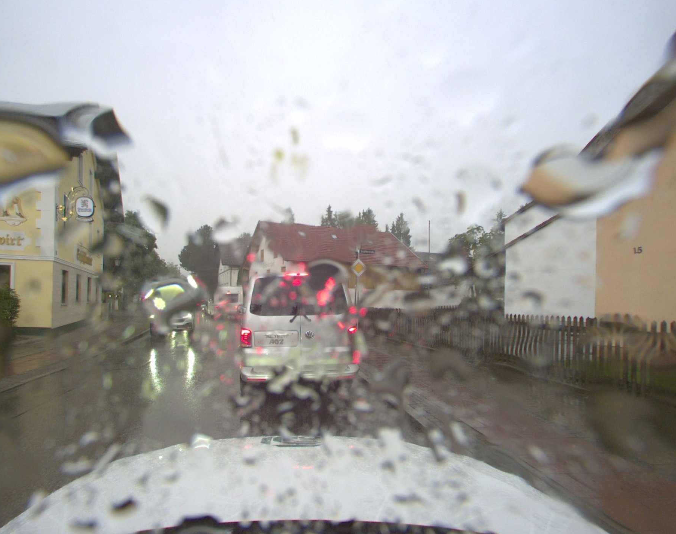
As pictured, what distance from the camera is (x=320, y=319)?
5403 mm

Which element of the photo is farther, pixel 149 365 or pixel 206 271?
pixel 206 271

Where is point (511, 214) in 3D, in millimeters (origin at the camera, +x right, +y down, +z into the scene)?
(10970, -3244, 26134)

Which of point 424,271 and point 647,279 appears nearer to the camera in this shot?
point 647,279

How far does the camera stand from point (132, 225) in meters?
28.6

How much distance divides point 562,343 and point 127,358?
9.49 metres

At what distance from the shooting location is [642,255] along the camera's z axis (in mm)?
8151

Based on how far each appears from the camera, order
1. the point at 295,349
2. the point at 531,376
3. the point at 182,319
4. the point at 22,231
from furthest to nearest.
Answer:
1. the point at 182,319
2. the point at 22,231
3. the point at 531,376
4. the point at 295,349

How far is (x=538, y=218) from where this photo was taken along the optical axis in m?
25.3

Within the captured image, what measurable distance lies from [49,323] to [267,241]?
26.8 meters

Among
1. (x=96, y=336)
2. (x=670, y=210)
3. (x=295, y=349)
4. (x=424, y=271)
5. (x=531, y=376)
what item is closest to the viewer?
(x=295, y=349)

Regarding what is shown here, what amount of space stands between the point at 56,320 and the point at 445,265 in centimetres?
2219

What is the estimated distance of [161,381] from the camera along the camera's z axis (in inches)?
252

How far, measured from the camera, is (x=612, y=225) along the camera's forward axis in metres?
8.69

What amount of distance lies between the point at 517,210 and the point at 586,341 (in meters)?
22.0

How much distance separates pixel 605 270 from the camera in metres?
8.71

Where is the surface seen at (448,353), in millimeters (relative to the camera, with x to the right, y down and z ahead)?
(2597, 2100, 9262)

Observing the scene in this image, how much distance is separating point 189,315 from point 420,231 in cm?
1642

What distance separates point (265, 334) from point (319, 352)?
2.74ft

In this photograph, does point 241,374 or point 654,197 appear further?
point 654,197

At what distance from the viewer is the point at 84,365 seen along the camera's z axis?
802 cm

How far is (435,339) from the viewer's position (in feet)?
32.5

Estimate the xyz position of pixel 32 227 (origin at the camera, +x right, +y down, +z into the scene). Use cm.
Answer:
(-1084, -143, 1163)
